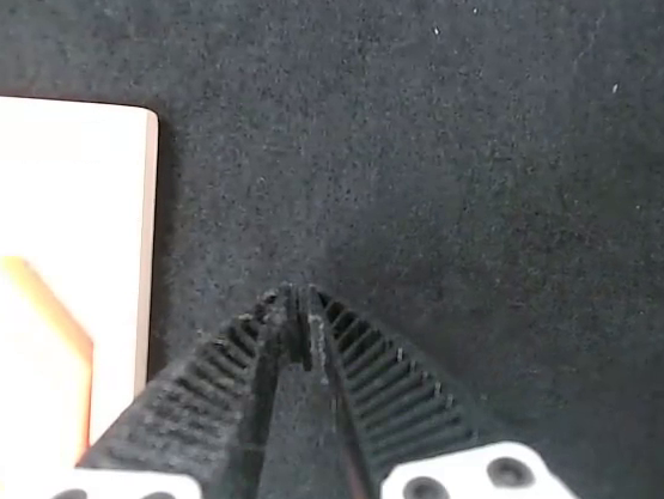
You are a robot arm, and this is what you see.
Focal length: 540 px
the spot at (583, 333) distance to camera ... 0.143 m
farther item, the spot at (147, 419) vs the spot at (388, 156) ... the spot at (388, 156)
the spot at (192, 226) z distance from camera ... 0.140 m
